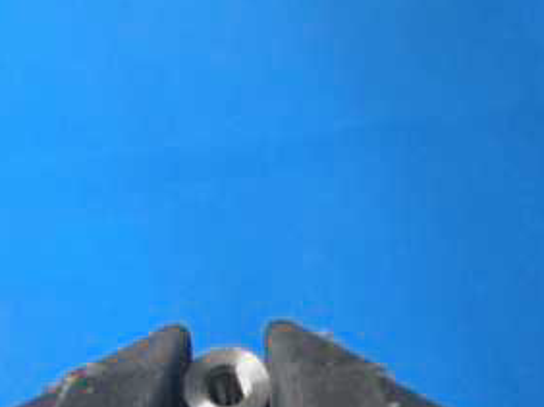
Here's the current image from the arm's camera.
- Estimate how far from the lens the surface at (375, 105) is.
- The depth of the surface at (375, 105) is 39 centimeters.
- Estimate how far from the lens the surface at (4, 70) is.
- The depth of the surface at (4, 70) is 38 centimeters.
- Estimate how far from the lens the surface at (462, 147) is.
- The depth of the surface at (462, 147) is 38 centimeters.
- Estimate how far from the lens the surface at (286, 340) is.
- The depth of the surface at (286, 340) is 15 centimeters.
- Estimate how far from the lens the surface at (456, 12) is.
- The depth of the surface at (456, 12) is 43 centimeters.
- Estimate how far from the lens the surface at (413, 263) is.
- The depth of the surface at (413, 263) is 35 centimeters.
